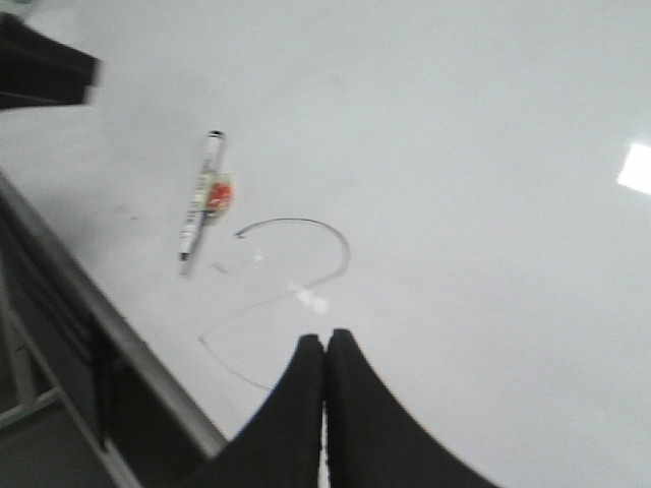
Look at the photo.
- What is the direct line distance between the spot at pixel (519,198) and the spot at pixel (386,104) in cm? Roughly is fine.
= 15
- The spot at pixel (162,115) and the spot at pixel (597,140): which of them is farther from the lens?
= spot at pixel (162,115)
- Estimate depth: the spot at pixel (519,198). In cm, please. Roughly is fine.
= 37
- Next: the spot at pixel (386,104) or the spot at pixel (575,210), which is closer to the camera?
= spot at pixel (575,210)
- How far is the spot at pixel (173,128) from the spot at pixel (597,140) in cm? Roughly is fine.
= 41
